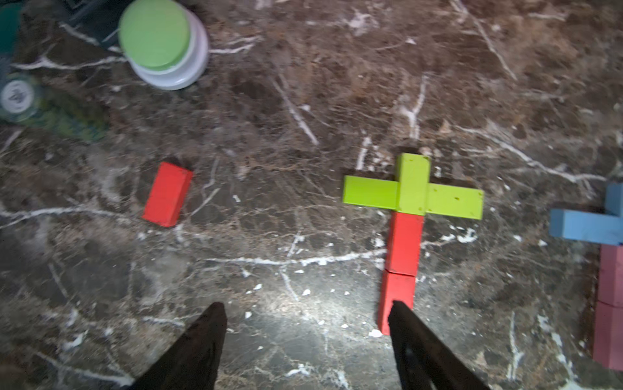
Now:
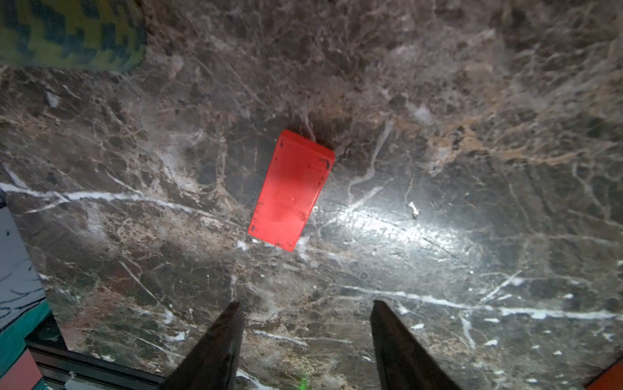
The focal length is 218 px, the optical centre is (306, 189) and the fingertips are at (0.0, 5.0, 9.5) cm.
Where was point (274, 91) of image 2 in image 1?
[165, 146]
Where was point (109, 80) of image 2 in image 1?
[84, 146]
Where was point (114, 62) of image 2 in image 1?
[90, 134]
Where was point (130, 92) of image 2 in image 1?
[93, 150]
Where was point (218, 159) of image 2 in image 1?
[133, 181]
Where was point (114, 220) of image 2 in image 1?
[57, 228]
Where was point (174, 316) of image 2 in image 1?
[78, 314]
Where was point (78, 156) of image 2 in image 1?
[50, 186]
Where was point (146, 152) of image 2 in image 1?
[93, 180]
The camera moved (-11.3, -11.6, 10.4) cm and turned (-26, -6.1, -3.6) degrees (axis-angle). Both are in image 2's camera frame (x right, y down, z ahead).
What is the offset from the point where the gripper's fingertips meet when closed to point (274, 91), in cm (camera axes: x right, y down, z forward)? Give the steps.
Same point in image 1: (165, 146)
Lens distortion: small
Corrected for the turn = (165, 146) rotated by (26, 6.1, 3.6) degrees = (175, 21)
Parallax in x = 175 − 274 = -99 px
Pixels from centre = 175 − 306 = -131 px
Depth = (focal length × move right − pixels from centre × move ahead) / parallax = (218 × (-11.3) − (-131) × 10.4) / (-99) = (-2463.4 − (-1362.4)) / (-99) = -1101 / (-99) = 11.1 cm
Right of the camera ≈ -1.6 cm
Down from the camera ≈ -4.7 cm
From the fingertips = (right, down, depth) − fingertips = (-1.6, -4.7, 11.1) − (0.0, 5.0, 9.5) = (-1.6, -9.7, 1.6) cm
Is that point where the fingertips would close? no
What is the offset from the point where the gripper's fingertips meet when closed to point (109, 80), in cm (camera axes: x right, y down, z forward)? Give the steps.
Same point in image 1: (84, 146)
Lens distortion: small
Corrected for the turn = (84, 146) rotated by (26, 6.1, 3.6) degrees = (90, 20)
Parallax in y = 20 − 80 = -60 px
Pixels from centre = 20 − 189 = -169 px
Depth = (focal length × move down − pixels from centre × move ahead) / parallax = (218 × (-11.6) − (-169) × 10.4) / (-60) = (-2528.8 − (-1757.6)) / (-60) = -771.2 / (-60) = 12.9 cm
Right of the camera ≈ -11.7 cm
Down from the camera ≈ -6.0 cm
From the fingertips = (right, down, depth) − fingertips = (-11.7, -6.0, 12.9) − (0.0, 5.0, 9.5) = (-11.7, -11.0, 3.4) cm
Is that point where the fingertips would close? no
